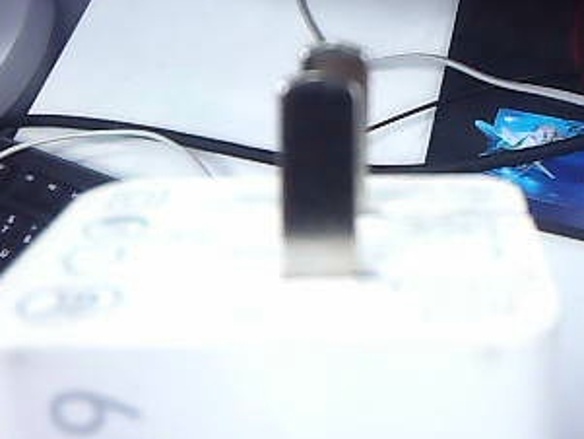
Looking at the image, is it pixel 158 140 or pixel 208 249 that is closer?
pixel 208 249

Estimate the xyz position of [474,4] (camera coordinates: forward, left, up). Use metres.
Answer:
(0.517, -0.110, 0.129)

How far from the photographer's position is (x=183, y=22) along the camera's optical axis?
60.6 centimetres

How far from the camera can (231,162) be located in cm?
54.1

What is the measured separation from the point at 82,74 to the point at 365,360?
0.578 meters

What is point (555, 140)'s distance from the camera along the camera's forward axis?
460mm

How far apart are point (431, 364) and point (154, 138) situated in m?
0.509

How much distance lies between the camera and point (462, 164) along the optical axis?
477 millimetres

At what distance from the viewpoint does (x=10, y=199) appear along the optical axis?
1.856 feet

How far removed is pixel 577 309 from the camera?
43.2cm

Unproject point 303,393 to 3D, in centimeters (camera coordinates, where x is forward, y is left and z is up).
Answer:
(7.0, -0.1, -1.3)

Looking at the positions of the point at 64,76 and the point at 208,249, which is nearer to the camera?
the point at 208,249

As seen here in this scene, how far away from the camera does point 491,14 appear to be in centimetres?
50.9

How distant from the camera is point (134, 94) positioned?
593 millimetres

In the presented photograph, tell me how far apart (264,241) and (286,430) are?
17 millimetres

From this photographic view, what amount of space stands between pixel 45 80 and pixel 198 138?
0.186 meters

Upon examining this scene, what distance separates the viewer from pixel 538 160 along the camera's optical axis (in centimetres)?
46.1

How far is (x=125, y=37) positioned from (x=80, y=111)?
0.198 ft

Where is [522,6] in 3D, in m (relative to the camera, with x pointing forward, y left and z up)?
(0.502, -0.136, 0.125)
